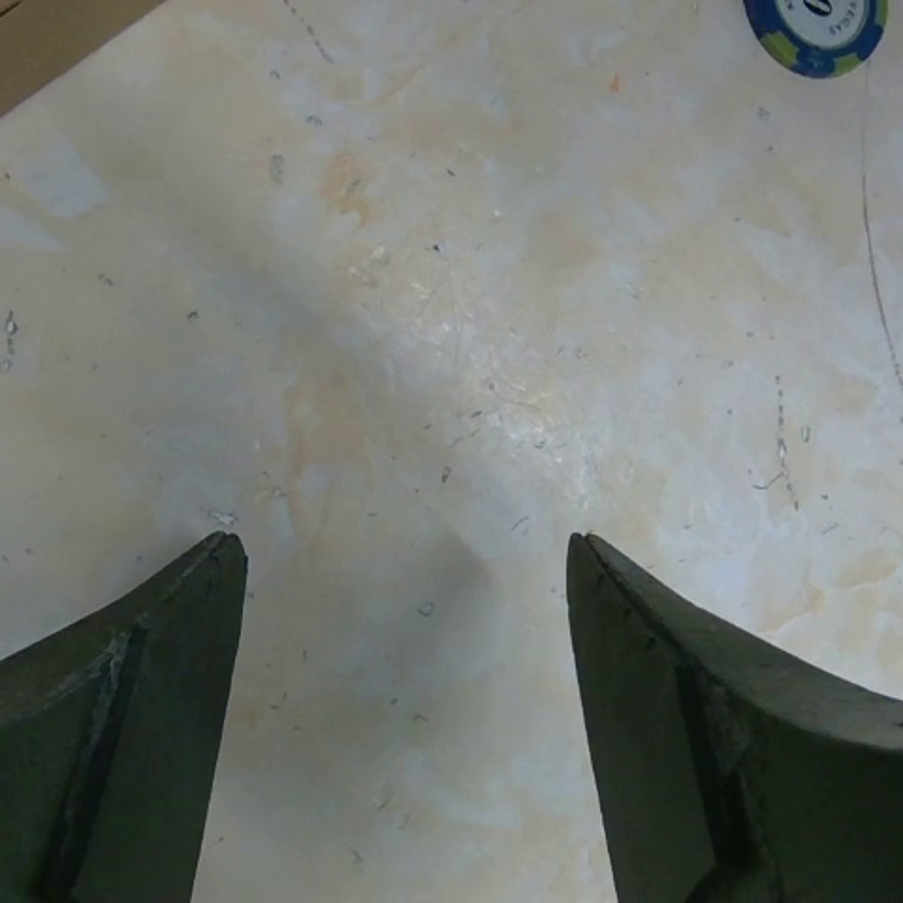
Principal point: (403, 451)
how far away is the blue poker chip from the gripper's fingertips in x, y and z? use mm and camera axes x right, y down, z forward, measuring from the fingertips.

(105, -117, 50)

